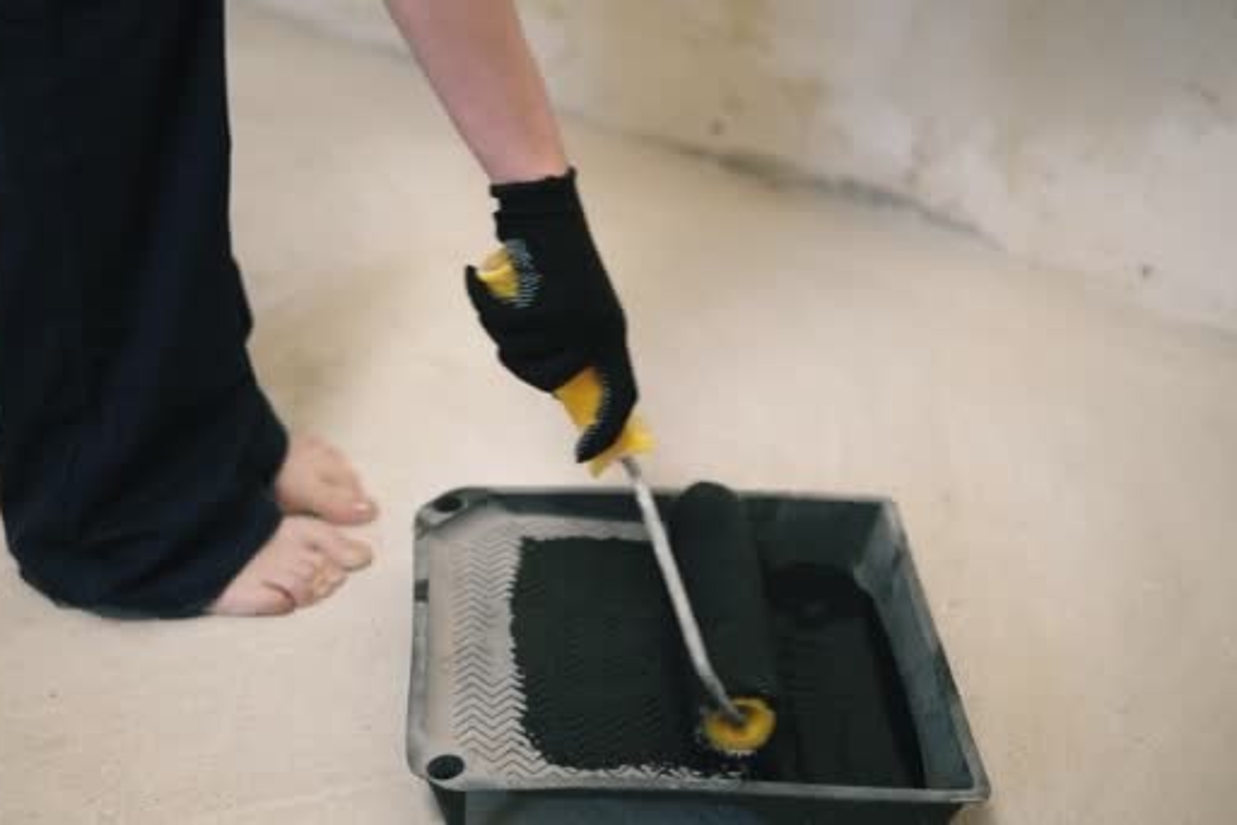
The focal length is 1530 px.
Before I pick it up, is the black and yellow glove wider than 4 centimeters? True or false? true
What does the paint roller measure lengthwise, in cm? A rough figure will do. approx. 38 centimeters
What's the depth to the black and yellow glove, in cm? A rough figure will do. approx. 96 centimeters
Along the viewing direction, how far away is the paint roller, in cm? A rough figure will do. approx. 107 centimeters
